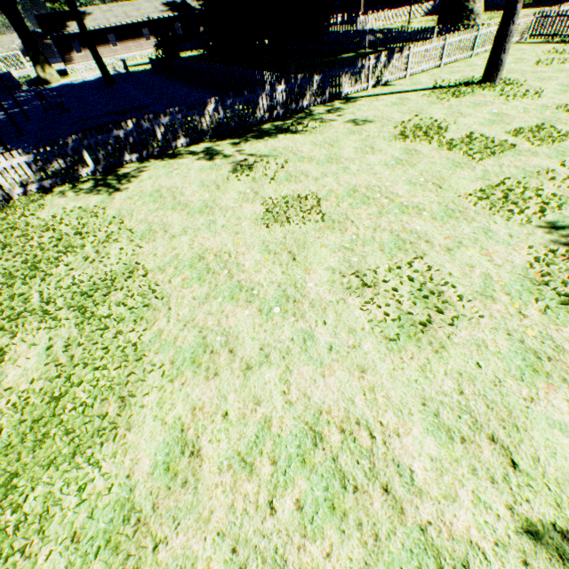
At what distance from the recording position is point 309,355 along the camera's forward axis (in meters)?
3.90

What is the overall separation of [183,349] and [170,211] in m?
4.56

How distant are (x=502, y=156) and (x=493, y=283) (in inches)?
193

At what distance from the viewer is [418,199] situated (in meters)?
6.32

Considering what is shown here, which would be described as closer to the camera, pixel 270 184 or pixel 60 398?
pixel 60 398

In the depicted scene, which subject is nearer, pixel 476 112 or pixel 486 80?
pixel 476 112

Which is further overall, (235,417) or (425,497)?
(235,417)

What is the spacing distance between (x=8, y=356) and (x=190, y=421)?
353 cm

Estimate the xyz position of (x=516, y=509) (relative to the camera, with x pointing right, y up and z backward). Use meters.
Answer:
(2.07, -2.01, -2.53)

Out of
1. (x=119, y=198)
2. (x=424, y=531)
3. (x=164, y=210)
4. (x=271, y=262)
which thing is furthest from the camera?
(x=119, y=198)

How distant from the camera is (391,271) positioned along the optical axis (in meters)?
4.84

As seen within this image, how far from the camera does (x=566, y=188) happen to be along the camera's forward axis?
5898mm

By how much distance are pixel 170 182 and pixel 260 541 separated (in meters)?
8.89

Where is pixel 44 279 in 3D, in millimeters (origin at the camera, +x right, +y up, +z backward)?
(-4991, 102, -5926)

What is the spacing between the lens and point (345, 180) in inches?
291

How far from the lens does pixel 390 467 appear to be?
2877mm

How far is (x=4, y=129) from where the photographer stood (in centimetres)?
1845

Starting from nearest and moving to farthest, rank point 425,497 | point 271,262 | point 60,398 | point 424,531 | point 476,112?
point 424,531, point 425,497, point 60,398, point 271,262, point 476,112

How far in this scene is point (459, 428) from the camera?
3.04 m

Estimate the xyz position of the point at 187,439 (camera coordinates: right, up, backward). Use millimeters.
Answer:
(-1135, -1808, -3316)

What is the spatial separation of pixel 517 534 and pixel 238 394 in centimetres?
293

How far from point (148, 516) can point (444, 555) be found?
273cm

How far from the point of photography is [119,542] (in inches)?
107
